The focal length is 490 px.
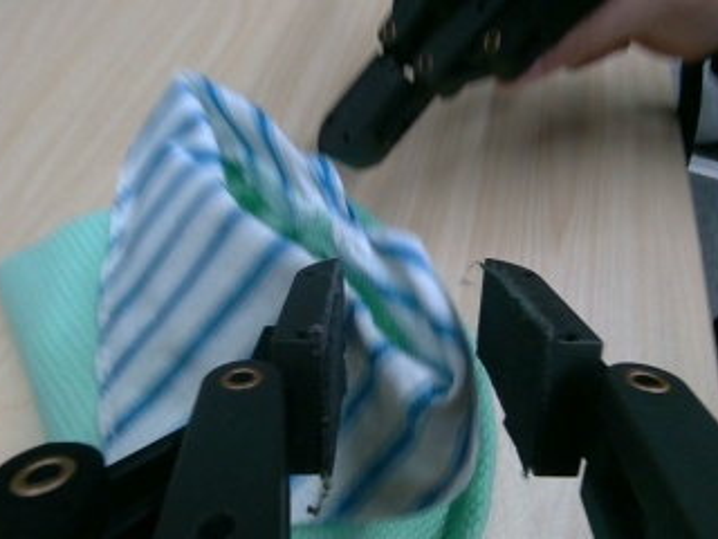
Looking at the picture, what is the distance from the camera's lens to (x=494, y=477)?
0.163 metres

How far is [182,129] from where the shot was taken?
0.441 ft

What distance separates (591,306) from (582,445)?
0.472 ft

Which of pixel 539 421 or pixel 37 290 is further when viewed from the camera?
pixel 37 290

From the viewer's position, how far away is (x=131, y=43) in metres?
0.267

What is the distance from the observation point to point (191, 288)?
11.3 cm

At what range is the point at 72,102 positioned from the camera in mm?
240

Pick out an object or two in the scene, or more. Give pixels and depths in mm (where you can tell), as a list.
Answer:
- flat mint-green mesh cloth [52, 313]
- blue-and-white striped cloth [198, 245]: 114 mm

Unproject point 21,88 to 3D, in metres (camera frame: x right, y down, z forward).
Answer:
(-0.166, -0.089, 0.241)

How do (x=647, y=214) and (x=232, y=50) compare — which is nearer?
(x=647, y=214)

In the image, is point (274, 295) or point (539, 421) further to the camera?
point (274, 295)

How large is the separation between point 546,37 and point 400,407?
0.404ft

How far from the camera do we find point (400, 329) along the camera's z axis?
10.1 cm

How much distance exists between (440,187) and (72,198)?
16.2 cm

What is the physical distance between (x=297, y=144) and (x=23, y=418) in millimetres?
154

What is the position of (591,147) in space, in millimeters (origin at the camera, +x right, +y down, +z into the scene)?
(122, -64, 251)

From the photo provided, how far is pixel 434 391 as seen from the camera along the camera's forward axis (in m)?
0.093

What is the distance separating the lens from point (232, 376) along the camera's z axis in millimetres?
69
